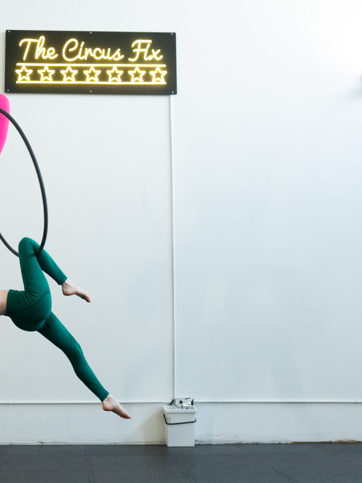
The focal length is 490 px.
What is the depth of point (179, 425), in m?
4.375
